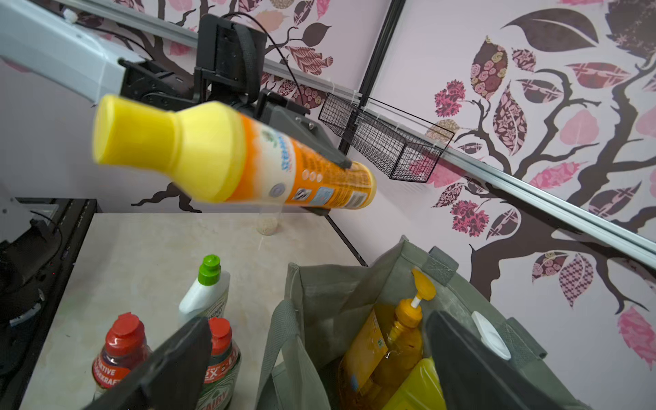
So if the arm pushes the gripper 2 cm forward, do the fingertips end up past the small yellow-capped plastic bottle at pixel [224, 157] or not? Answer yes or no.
no
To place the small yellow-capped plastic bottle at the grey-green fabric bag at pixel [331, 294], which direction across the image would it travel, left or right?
right
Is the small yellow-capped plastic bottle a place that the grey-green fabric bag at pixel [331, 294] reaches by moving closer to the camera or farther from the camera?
closer
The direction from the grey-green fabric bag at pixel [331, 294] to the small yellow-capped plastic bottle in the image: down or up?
up
